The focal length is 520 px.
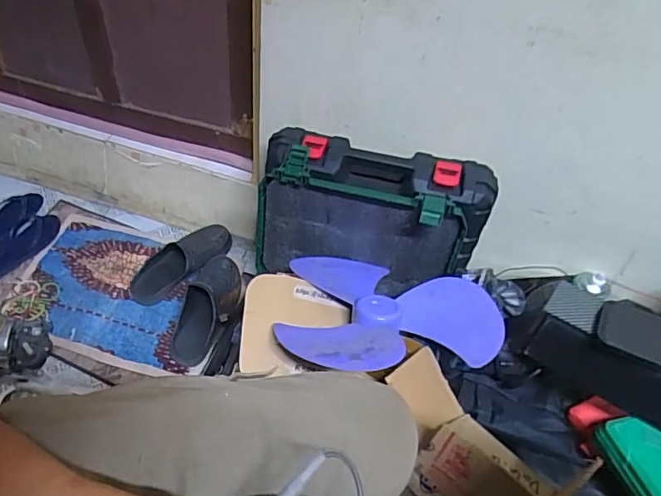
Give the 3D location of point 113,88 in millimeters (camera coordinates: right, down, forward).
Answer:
(-514, -374, 1177)

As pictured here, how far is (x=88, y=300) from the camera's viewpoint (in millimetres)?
1126

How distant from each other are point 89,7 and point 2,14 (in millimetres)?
254

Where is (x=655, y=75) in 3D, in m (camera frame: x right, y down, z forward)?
(0.447, -0.240, 0.823)

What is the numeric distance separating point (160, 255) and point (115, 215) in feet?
0.764

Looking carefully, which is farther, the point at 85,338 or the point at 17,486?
the point at 85,338

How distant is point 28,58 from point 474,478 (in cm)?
127.3

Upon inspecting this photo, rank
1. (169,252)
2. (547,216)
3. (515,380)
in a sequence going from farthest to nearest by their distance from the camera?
(169,252) → (547,216) → (515,380)

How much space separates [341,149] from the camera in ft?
3.246

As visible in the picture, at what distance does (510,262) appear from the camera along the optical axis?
3.696 feet

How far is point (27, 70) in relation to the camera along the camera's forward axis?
3.943 feet

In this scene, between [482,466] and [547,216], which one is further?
[547,216]

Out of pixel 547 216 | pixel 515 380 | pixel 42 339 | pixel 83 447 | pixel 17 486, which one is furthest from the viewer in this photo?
pixel 547 216

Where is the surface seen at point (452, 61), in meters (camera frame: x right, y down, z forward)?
(0.185, -0.293, 0.877)

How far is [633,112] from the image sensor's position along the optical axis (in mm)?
873

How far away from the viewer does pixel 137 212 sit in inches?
52.12

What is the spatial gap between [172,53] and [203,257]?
0.460 meters

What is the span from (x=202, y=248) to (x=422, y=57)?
2.078 feet

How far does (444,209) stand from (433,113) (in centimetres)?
18.2

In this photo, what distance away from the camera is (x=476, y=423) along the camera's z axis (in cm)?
84.5

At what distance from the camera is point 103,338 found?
42.34 inches

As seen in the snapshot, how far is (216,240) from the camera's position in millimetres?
1233
